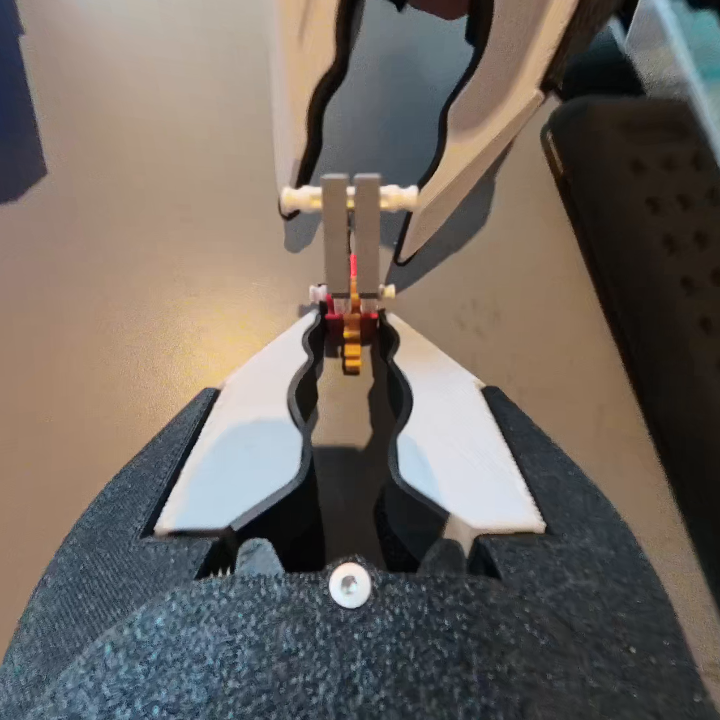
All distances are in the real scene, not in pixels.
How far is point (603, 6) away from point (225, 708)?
15.5cm

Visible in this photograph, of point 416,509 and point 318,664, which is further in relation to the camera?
point 416,509

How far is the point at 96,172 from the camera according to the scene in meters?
0.145

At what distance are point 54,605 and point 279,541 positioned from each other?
0.112ft

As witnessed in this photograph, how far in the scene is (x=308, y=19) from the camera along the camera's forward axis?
0.098 meters

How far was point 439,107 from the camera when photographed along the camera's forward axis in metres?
0.189

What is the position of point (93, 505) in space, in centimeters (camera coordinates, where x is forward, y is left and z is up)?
(6.7, 5.0, -2.7)

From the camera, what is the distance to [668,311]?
0.172 meters

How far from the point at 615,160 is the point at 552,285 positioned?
0.229 feet

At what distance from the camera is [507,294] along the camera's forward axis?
0.582ft

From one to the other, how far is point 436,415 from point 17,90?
8.12 inches

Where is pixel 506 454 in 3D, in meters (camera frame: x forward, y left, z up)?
(0.076, -0.031, -0.020)

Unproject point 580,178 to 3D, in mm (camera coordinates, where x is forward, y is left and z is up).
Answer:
(186, -114, 94)

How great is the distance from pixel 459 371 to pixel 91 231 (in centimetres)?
14.9

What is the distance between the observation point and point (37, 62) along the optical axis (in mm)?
147

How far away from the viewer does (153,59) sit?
158 mm

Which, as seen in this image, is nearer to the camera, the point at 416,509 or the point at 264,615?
the point at 264,615

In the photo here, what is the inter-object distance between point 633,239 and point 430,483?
18.1cm

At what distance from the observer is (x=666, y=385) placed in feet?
0.567

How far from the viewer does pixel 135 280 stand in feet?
0.463
